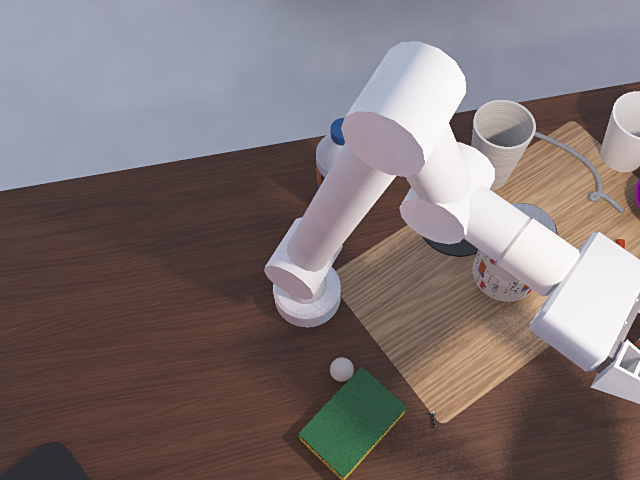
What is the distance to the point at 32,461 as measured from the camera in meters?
0.785

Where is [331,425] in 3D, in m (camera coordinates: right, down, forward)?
(0.013, 0.205, 0.780)

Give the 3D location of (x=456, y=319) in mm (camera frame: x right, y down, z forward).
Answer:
(167, 97, 861)

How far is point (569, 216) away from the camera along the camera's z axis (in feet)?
3.036

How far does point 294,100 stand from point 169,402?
138.6cm

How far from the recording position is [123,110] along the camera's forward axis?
206.8 cm

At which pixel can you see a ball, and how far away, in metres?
[341, 369], 0.807 metres

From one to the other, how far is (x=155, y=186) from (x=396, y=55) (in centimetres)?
56.6

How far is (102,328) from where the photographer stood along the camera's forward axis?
0.869 metres

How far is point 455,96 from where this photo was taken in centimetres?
47.5

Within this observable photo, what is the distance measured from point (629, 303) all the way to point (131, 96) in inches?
70.08

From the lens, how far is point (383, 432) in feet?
2.544

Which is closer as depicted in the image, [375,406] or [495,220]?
[495,220]

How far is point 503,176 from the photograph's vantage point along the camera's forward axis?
0.915 metres

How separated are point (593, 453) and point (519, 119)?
0.406 metres

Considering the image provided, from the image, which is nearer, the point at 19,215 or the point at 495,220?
the point at 495,220

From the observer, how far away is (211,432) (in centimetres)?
80.4

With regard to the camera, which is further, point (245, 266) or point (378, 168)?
point (245, 266)
